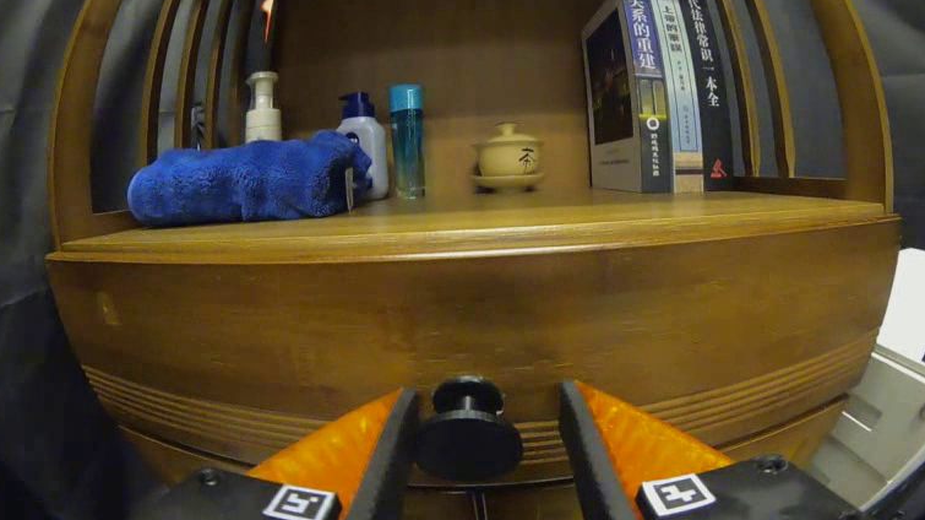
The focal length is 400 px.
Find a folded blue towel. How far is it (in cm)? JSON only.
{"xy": [245, 182], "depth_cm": 22.5}
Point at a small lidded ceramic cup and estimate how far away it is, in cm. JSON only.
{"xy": [509, 157], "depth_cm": 44.8}
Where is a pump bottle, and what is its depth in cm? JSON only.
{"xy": [262, 108], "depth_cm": 40.8}
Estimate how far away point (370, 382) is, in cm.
15.5
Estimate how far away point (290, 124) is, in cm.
50.3
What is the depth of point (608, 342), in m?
0.159
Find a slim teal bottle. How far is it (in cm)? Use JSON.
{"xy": [407, 140], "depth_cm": 45.0}
